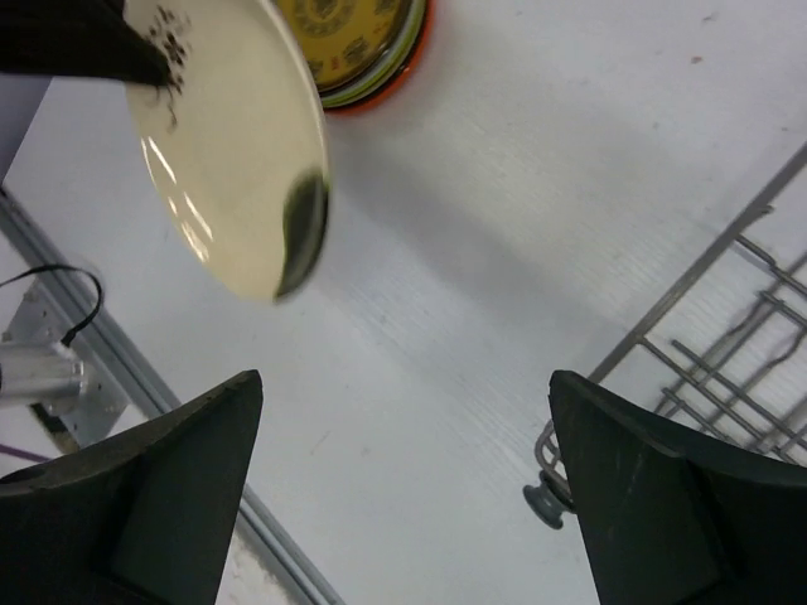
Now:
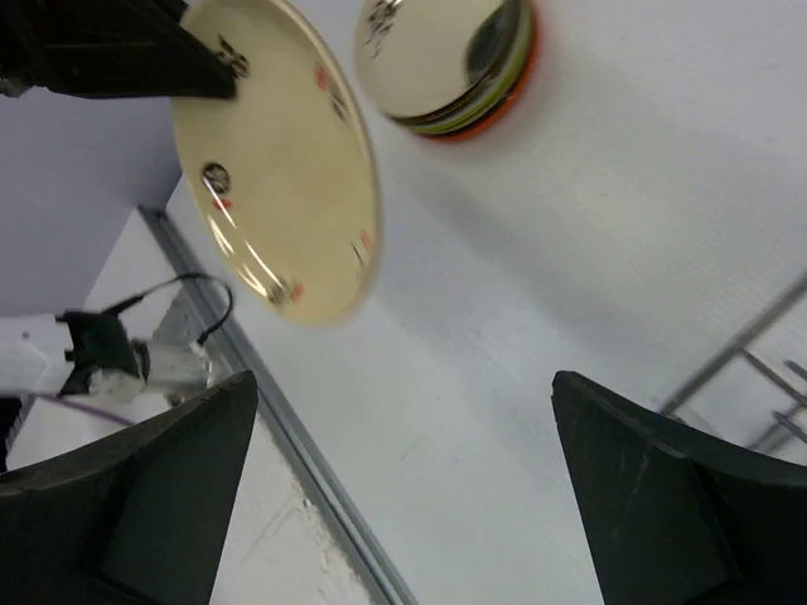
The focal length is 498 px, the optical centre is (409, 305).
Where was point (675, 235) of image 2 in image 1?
[573, 217]
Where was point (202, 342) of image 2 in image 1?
[68, 341]
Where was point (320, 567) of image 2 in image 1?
[231, 572]
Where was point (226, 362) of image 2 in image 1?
[100, 361]
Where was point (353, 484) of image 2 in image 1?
[260, 483]
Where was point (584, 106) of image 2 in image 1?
[483, 81]
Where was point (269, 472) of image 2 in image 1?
hidden
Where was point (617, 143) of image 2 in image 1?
[516, 122]
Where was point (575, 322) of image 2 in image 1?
[481, 305]
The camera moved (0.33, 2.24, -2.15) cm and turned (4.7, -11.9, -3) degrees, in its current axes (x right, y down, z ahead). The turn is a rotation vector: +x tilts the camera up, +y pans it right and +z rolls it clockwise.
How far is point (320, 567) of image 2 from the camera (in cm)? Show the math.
In image 1: (231, 572)
Lens distortion: small
Without the rotation = (231, 572) rotated by (-4.7, 11.9, 3) degrees = (321, 604)
Shift in y = 604 - 567 = 37 px
Pixels from centre = 604 - 305 = 299 px
Depth = (focal length * move down - pixels from centre * move ahead) / shift = (498 * 2.24 - 299 * (-2.15)) / 37 = (1115.52 - (-642.85)) / 37 = 1758.37 / 37 = 47.5 cm
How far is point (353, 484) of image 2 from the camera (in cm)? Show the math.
In image 1: (260, 483)
Lens distortion: small
Without the rotation = (260, 483) rotated by (-4.7, 11.9, 3) degrees = (355, 517)
Shift in y = 517 - 484 = 33 px
Pixels from centre = 517 - 305 = 212 px
Depth = (focal length * move down - pixels from centre * move ahead) / shift = (498 * 2.24 - 212 * (-2.15)) / 33 = (1115.52 - (-455.8)) / 33 = 1571.32 / 33 = 47.6 cm
